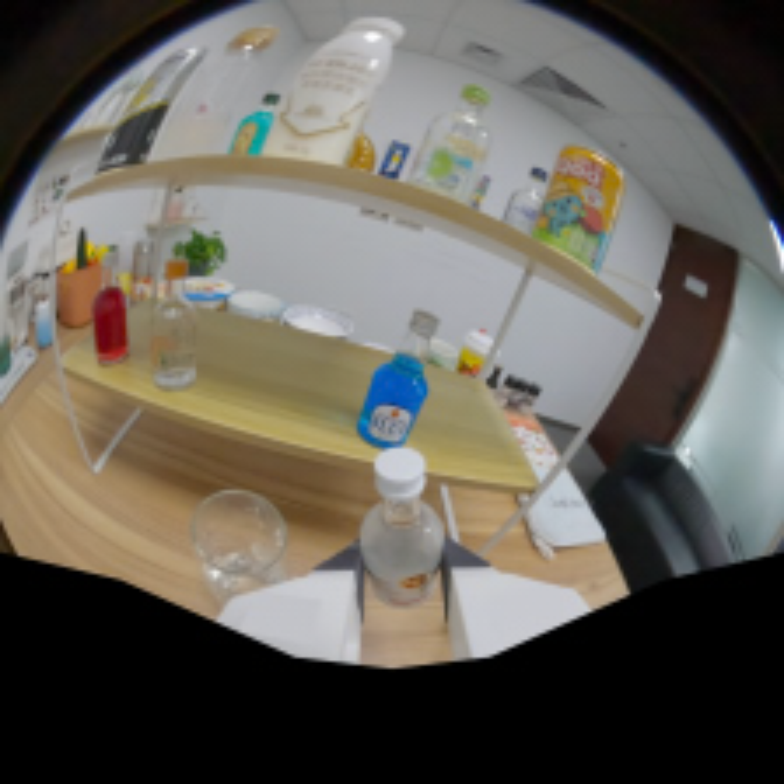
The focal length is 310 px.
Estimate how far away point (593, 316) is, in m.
2.06
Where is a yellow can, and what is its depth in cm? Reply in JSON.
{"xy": [579, 215], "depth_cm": 13.7}
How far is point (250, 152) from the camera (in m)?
0.19
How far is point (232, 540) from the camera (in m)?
0.21
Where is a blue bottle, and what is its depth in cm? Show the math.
Position in the image: (397, 386)
Endpoints: (374, 445), (429, 316)
Apparent size = sqrt((429 - 374)**2 + (445 - 316)**2) = 140 px
Real size ~ 9.7 cm
Distance = focal length * real size / apparent size = 310 * 9.7 / 140 = 21.5 cm
